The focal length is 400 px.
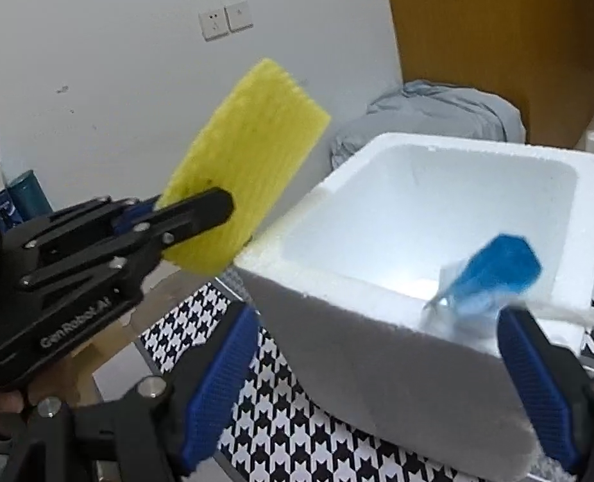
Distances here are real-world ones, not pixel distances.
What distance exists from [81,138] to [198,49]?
0.420m

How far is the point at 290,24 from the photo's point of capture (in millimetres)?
1168

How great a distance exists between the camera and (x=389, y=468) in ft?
0.806

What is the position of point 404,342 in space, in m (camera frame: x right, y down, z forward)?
(0.043, 0.043, 0.155)

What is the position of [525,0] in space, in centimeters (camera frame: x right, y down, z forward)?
(74.4, -81.9, 98.5)

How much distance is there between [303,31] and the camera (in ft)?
3.960

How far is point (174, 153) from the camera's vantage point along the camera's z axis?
3.616 feet

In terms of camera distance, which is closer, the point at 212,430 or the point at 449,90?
the point at 212,430

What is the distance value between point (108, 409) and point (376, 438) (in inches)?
9.52

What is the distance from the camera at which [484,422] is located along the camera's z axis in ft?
0.525

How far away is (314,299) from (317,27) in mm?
1303

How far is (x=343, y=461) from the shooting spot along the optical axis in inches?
10.36

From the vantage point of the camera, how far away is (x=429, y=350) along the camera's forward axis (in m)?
0.147

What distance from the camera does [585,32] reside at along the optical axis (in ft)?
4.995

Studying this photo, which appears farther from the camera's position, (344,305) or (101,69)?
(101,69)

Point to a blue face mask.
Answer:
(488, 272)

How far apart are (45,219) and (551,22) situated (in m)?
1.762

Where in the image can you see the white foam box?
[440, 279]

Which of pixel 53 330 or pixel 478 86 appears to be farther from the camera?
pixel 478 86
